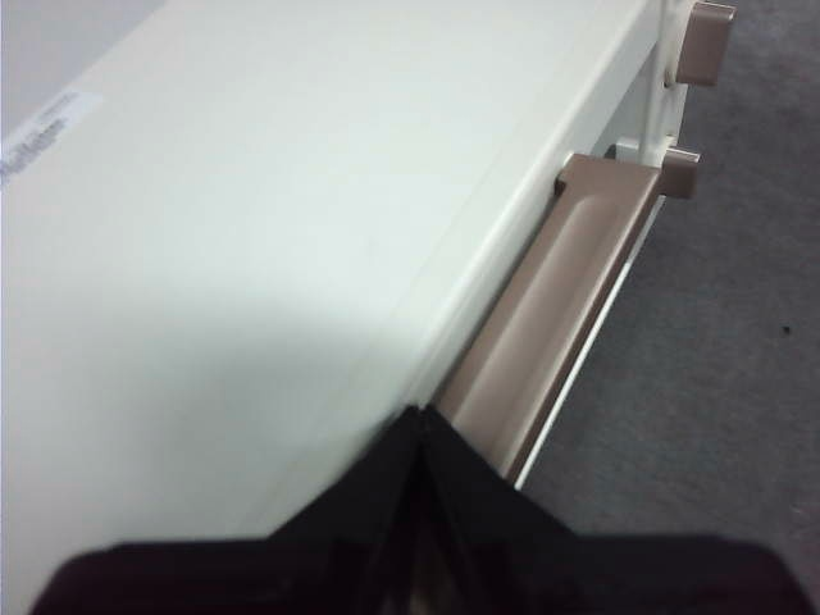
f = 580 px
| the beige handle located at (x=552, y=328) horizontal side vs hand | right |
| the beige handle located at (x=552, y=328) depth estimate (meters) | 0.146 |
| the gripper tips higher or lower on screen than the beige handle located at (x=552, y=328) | lower |
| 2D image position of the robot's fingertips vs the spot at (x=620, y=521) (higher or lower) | higher |
